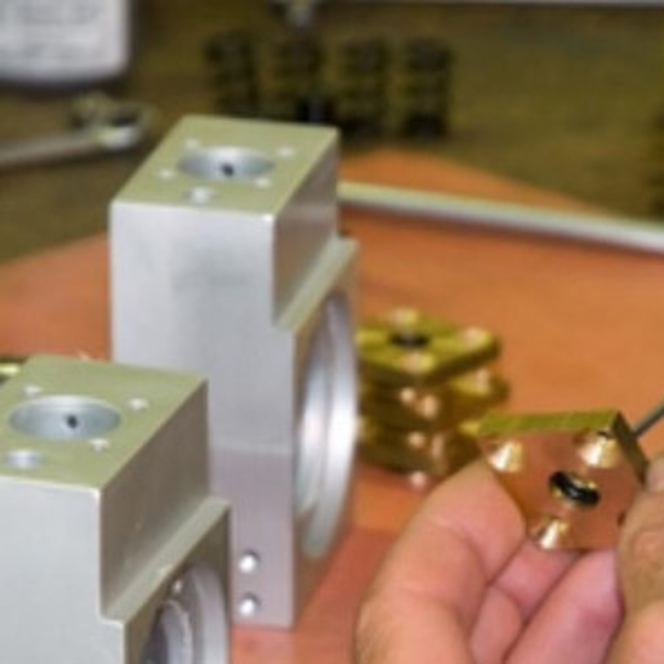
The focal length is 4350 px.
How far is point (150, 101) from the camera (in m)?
1.21
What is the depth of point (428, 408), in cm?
93.7
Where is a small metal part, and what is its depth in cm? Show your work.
Location: (252, 330)
Edge pixels: (208, 116), (293, 625)
Size in the image = √((293 − 208)² + (625 − 116)²) = 516 px
True size ≈ 10.0 cm
Depth = focal length × true size / size in the image = 4350 × 10.0 / 516 = 84.3 cm
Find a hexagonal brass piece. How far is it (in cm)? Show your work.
Location: (567, 473)
Edge pixels: (480, 424), (627, 509)
Size in the image = √((627 − 480)² + (509 − 424)²) = 170 px
True size ≈ 3.0 cm
Depth = focal length × true size / size in the image = 4350 × 3.0 / 170 = 76.8 cm
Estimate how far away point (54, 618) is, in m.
0.72
